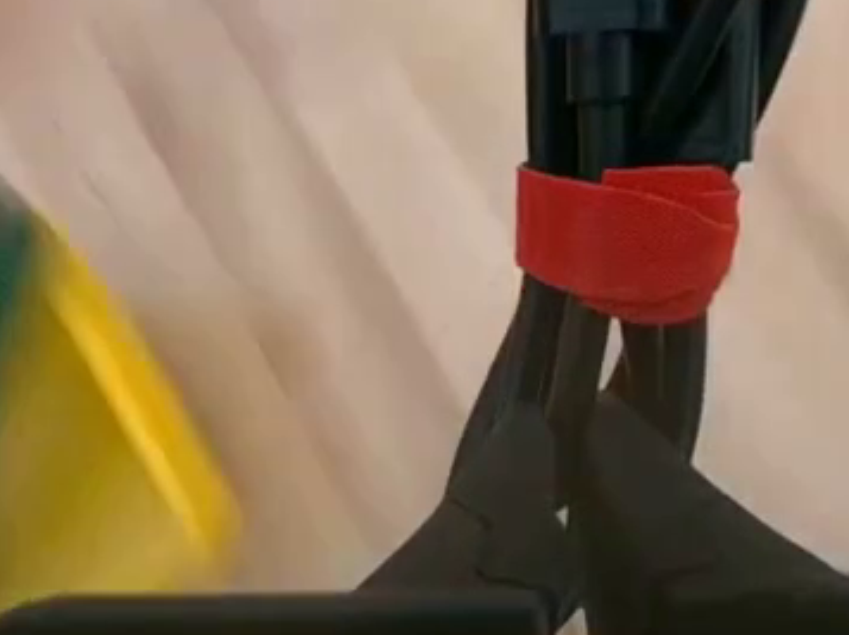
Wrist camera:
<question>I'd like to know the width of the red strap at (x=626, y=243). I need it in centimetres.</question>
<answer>2.0 centimetres or so.</answer>
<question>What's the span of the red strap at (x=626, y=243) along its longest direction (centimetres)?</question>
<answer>I'd say 2.9 centimetres.</answer>
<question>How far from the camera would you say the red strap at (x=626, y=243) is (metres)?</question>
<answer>Somewhere near 0.100 metres.</answer>
